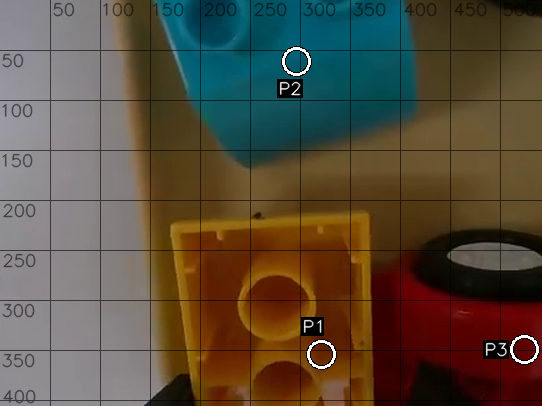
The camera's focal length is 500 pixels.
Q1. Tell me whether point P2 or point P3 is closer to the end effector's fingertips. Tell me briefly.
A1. closer: point P3

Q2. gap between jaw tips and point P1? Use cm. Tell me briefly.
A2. roughly 1.6 centimetres

